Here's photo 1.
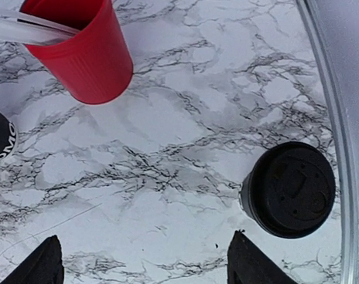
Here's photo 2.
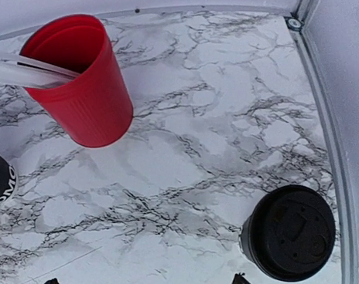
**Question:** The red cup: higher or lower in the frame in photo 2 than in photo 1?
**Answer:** lower

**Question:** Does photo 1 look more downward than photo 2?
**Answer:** yes

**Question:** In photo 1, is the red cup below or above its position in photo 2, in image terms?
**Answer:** above

